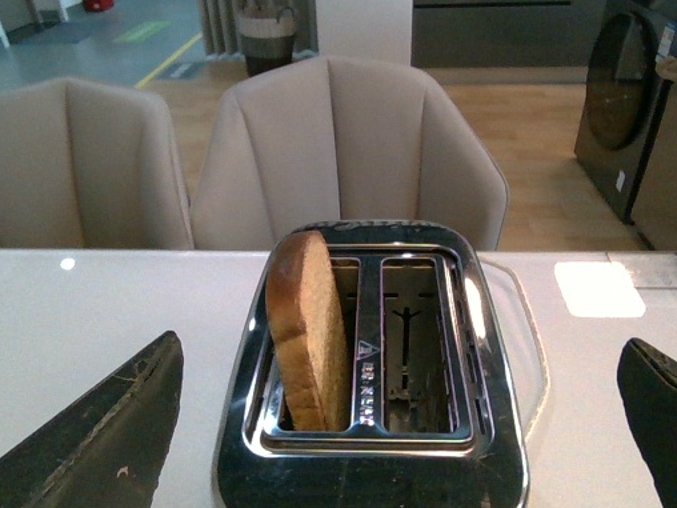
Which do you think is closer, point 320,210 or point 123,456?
point 123,456

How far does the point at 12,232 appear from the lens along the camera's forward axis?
2.912 ft

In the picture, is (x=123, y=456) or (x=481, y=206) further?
(x=481, y=206)

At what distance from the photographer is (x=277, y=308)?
0.27 metres

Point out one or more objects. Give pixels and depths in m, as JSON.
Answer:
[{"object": "toaster", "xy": [369, 443], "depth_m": 0.254}, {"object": "bread", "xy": [307, 330], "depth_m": 0.275}]

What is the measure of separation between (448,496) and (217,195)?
2.099 feet

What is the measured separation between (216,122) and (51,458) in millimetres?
809

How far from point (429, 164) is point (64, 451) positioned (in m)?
0.85

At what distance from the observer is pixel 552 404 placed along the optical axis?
49.5cm

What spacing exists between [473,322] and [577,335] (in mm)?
310

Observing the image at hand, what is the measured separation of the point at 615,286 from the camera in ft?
2.07

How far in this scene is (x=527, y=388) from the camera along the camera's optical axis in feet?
1.67

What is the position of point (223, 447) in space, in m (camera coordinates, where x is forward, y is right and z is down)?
(0.256, -0.054, 0.091)

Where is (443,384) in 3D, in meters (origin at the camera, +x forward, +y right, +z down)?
(0.306, 0.060, 0.075)

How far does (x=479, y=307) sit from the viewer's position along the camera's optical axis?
1.087ft

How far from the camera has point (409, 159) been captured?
882 millimetres

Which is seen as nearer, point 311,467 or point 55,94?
point 311,467

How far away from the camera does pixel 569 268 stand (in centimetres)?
66.4
